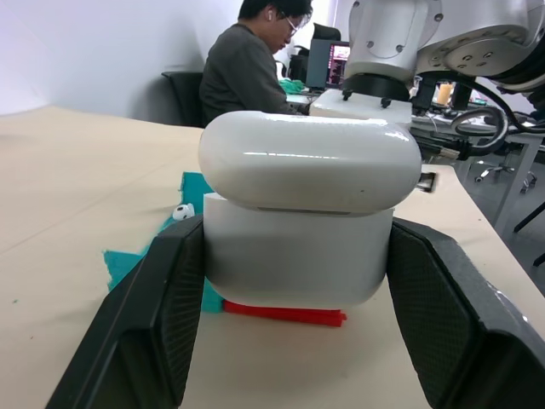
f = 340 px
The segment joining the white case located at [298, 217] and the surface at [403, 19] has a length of twenty-two centimetres.
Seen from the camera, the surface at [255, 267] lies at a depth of nine centimetres.
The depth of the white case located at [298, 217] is eight centimetres.
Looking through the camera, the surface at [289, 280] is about nine centimetres away.
